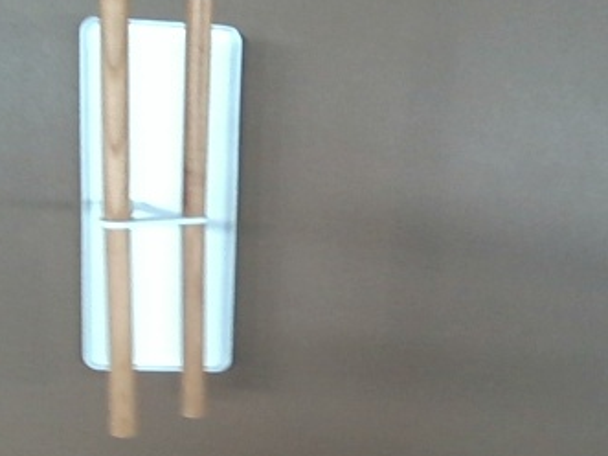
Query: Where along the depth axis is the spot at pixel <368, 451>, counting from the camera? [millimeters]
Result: ~546 millimeters
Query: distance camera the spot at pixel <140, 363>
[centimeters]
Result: ~50 centimeters
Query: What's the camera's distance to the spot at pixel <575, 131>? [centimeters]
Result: ~54 centimeters
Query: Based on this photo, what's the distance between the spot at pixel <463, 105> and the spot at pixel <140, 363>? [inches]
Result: ~12 inches
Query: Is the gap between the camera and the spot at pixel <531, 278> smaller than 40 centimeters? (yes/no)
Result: no
